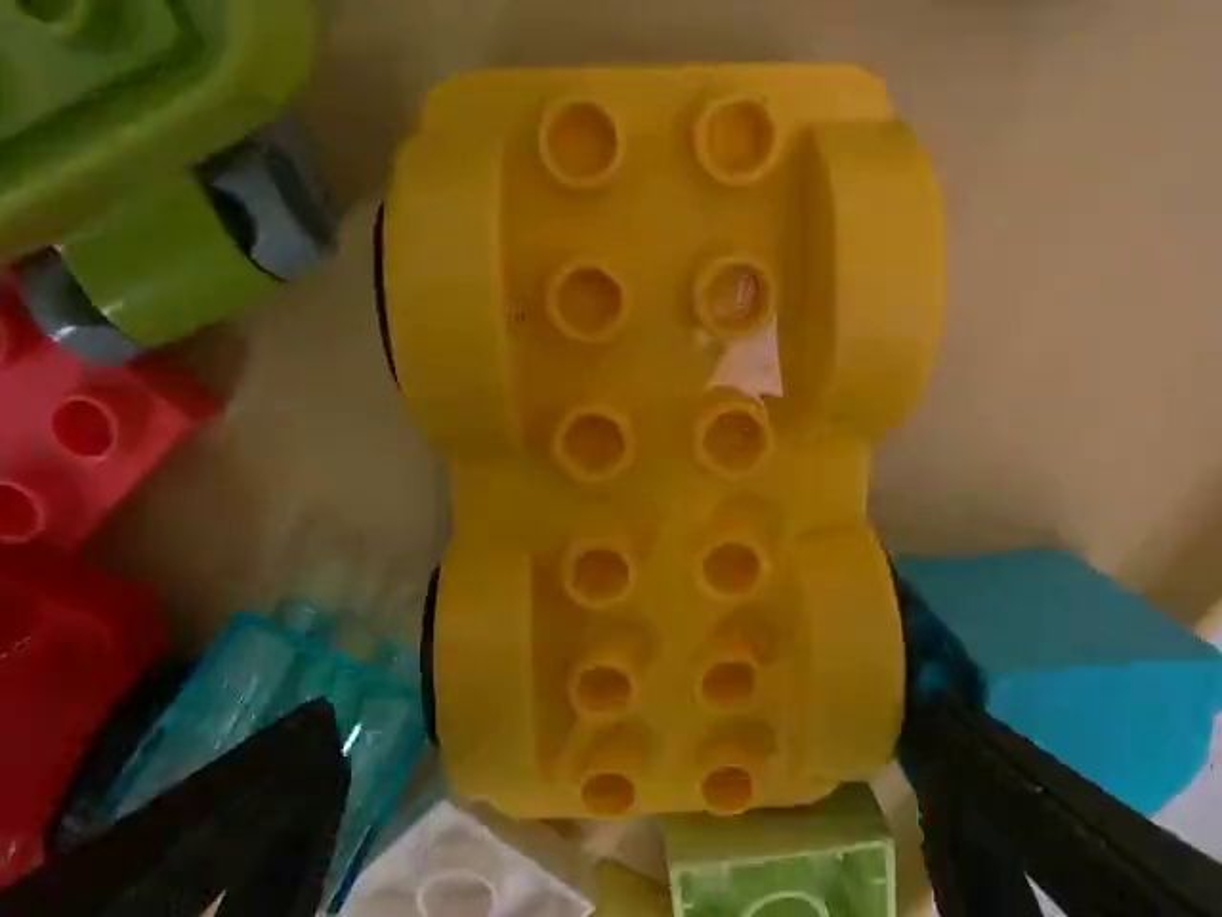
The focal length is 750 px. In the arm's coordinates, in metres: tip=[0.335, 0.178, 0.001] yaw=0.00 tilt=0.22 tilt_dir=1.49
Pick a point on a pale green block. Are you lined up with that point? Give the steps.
Pale green block: pixel (812, 860)
Where the gripper would land: (631, 736)
Gap right in the image ≈ 0.026 m
Gap up in the image ≈ -0.023 m
Image right, in the arm's axes = (cos(yaw), sin(yaw)) = (cos(0.00), sin(0.00)) = (1.000, 0.000)
Image up, in the arm's axes = (-sin(yaw), cos(yaw)) = (0.000, 1.000)
Move = gap right × image right + gap up × image up = 0.026 × (1.000, 0.000) + (-0.023) × (0.000, 1.000) = (0.026, -0.023) m
Target = tip + move = (0.335, 0.178) + (0.026, -0.023) = (0.361, 0.155) m
Length of the move = √(0.026² + (-0.023)²) = 0.035 m
Lined up (within 0.02 m)? 0.035 ≥ 0.02, so no
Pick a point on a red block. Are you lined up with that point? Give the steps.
Red block: pixel (86, 428)
Where the gripper would land: (631, 736)
Gap right in the image ≈ -0.072 m
Gap up in the image ≈ 0.038 m
Image right, in the arm's axes = (cos(yaw), sin(yaw)) = (cos(0.00), sin(0.00)) = (1.000, 0.000)
Image up, in the arm's axes = (-sin(yaw), cos(yaw)) = (0.000, 1.000)
Move = gap right × image right + gap up × image up = -0.072 × (1.000, 0.000) + 0.038 × (0.000, 1.000) = (-0.072, 0.038) m
Target = tip + move = (0.335, 0.178) + (-0.072, 0.038) = (0.263, 0.216) m
Length of the move = √((-0.072)² + 0.038²) = 0.081 m
Lined up (within 0.02 m)? 0.081 ≥ 0.02, so no
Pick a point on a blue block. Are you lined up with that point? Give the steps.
Blue block: pixel (1089, 669)
Where the gripper would land: (631, 736)
Gap right in the image ≈ 0.055 m
Gap up in the image ≈ 0.011 m
Image right, in the arm's axes = (cos(yaw), sin(yaw)) = (cos(0.00), sin(0.00)) = (1.000, 0.000)
Image up, in the arm's axes = (-sin(yaw), cos(yaw)) = (0.000, 1.000)
Move = gap right × image right + gap up × image up = 0.055 × (1.000, 0.000) + 0.011 × (0.000, 1.000) = (0.055, 0.011) m
Target = tip + move = (0.335, 0.178) + (0.055, 0.011) = (0.390, 0.189) m
Length of the move = √(0.055² + 0.011²) = 0.056 m
Lined up (within 0.02 m)? 0.056 ≥ 0.02, so no
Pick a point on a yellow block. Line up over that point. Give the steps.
Yellow block: pixel (663, 277)
Where the gripper would land: (631, 736)
Gap right in the image ≈ 0.004 m
Gap up in the image ≈ 0.057 m
Image right, in the arm's axes = (cos(yaw), sin(yaw)) = (cos(0.00), sin(0.00)) = (1.000, 0.000)
Image up, in the arm's axes = (-sin(yaw), cos(yaw)) = (0.000, 1.000)
Move = gap right × image right + gap up × image up = 0.004 × (1.000, 0.000) + 0.057 × (0.000, 1.000) = (0.004, 0.057) m
Target = tip + move = (0.335, 0.178) + (0.004, 0.057) = (0.339, 0.235) m
Length of the move = √(0.004² + 0.057²) = 0.057 m
Lined up before the move (within 0.02 m)? 0.057 ≥ 0.02, so no
